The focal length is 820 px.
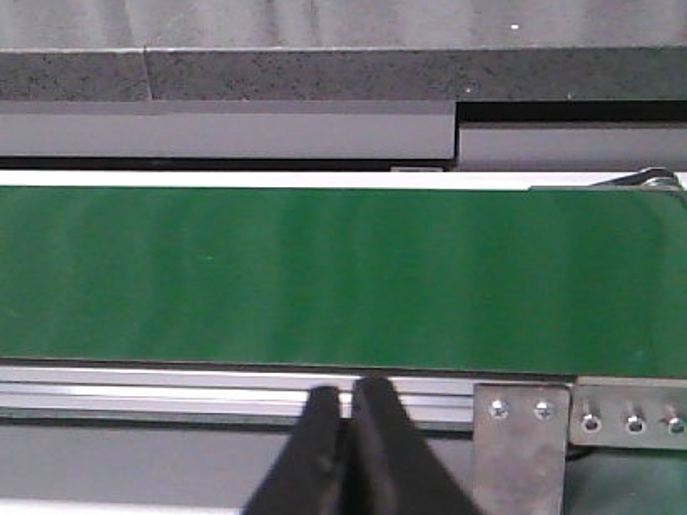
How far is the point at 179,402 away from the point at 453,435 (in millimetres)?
106

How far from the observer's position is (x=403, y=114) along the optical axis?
0.591 metres

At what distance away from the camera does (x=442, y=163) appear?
61.5cm

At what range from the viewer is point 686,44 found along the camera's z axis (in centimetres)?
53.9

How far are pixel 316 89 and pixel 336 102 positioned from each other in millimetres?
22

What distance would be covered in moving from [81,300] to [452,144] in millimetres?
335

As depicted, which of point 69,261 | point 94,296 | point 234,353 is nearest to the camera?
point 234,353

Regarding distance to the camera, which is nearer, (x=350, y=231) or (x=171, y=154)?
(x=350, y=231)

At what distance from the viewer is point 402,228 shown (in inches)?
15.35

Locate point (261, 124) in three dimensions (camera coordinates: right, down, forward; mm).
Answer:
(-61, -99, 607)

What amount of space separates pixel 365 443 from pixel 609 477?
283 mm

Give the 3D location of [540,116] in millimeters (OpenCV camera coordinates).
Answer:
(144, -103, 596)

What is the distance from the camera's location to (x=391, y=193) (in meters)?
0.420

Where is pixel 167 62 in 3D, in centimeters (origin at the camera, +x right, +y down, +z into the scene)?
(-12.3, -13.6, 57.2)

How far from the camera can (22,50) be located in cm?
58.1

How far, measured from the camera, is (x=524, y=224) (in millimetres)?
389

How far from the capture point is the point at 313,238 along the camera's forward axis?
1.263 feet

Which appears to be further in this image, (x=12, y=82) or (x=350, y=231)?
(x=12, y=82)

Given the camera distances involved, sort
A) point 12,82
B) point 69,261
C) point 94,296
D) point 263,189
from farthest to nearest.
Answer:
point 12,82
point 263,189
point 69,261
point 94,296

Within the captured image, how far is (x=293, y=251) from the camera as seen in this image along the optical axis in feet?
1.231

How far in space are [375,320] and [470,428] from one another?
5.5cm

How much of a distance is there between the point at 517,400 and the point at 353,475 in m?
0.216

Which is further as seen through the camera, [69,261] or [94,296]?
[69,261]
